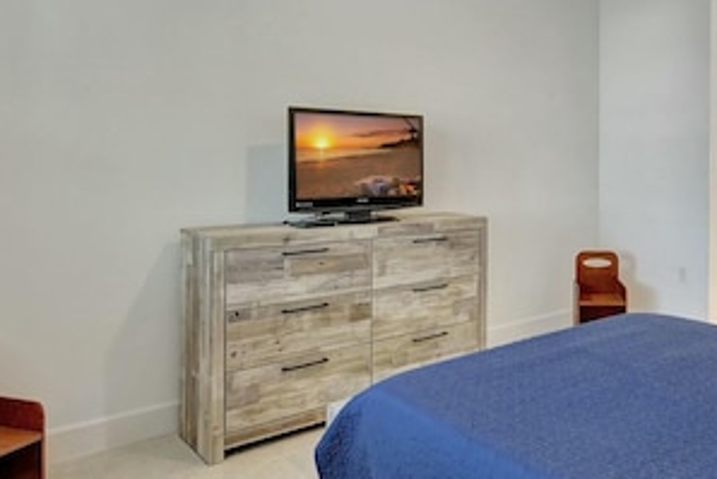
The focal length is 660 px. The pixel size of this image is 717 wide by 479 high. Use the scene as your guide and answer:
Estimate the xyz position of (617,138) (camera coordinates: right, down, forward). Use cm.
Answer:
(189, -73, 449)

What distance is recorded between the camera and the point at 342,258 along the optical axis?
3138 millimetres

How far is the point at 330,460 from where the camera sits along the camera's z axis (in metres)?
1.96

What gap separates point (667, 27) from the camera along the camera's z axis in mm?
4025

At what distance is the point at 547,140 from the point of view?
434 cm

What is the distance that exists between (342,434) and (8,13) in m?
2.09

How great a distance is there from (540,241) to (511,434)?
3065 mm

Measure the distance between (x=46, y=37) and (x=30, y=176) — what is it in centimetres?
55

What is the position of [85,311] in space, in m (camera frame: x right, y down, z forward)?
(-1.06, 0.27, 3.10)

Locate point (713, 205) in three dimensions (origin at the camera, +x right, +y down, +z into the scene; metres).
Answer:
(2.31, -0.20, 3.91)

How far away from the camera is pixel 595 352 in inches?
79.2

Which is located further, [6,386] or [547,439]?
[6,386]

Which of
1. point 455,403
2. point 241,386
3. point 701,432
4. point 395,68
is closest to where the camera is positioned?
point 701,432

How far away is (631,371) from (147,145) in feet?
7.38

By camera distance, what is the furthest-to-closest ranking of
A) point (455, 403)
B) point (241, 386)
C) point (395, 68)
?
point (395, 68) > point (241, 386) > point (455, 403)

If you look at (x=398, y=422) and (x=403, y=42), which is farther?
(x=403, y=42)

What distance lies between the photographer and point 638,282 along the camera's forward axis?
4.44m

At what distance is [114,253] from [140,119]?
58 centimetres

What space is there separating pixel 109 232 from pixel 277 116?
89 cm

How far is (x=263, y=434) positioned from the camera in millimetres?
3056

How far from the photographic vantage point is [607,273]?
14.2ft

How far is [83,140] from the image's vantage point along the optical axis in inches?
118

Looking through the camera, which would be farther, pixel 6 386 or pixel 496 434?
pixel 6 386
